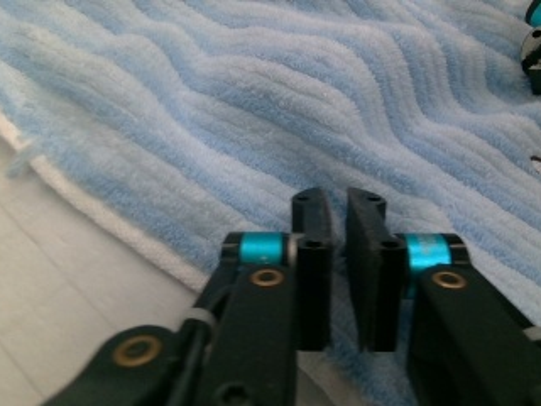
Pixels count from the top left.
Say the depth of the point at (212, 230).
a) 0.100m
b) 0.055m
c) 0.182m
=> a) 0.100m
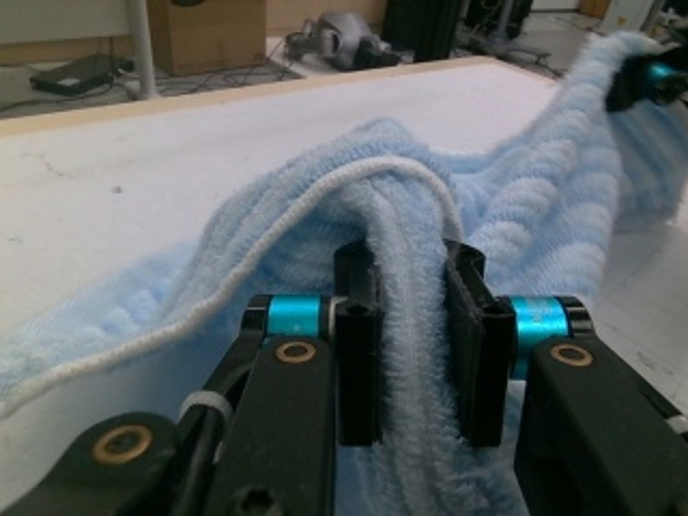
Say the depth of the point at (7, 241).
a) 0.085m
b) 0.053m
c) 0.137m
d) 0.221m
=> d) 0.221m
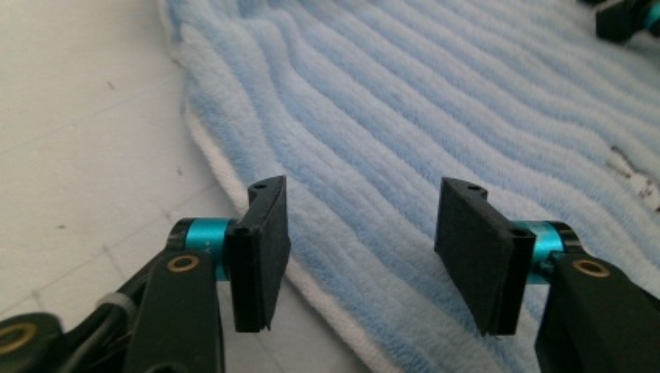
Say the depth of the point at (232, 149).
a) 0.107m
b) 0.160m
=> a) 0.107m
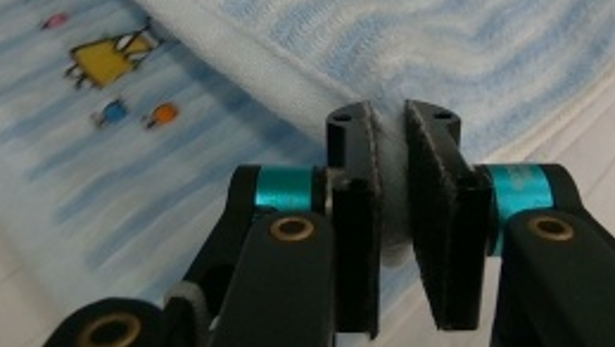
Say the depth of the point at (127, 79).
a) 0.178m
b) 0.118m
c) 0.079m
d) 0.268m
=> a) 0.178m
